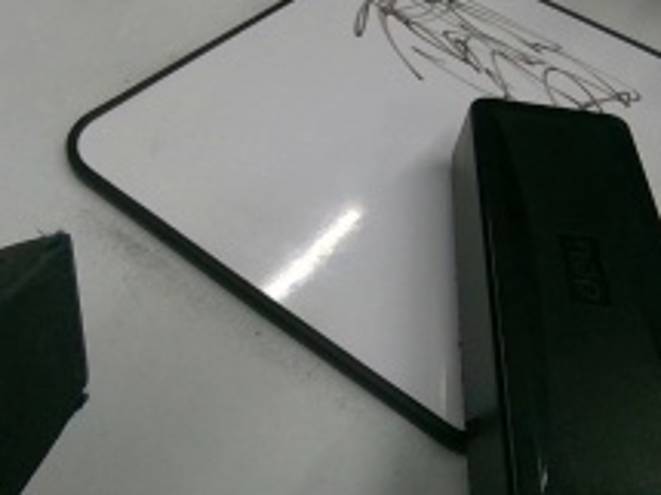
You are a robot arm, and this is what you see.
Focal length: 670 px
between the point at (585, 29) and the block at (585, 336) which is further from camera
the point at (585, 29)
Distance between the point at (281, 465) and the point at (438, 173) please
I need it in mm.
approximately 106 mm
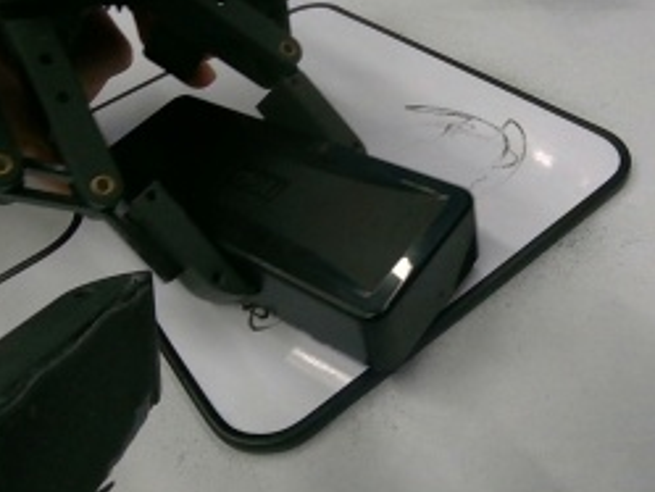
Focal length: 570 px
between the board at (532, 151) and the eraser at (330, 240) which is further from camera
the board
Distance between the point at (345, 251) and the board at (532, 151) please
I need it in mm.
approximately 90 mm
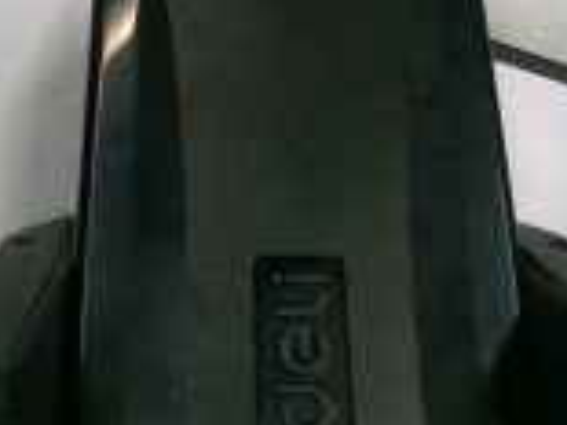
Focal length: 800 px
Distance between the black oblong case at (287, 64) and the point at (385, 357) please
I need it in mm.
approximately 34 mm
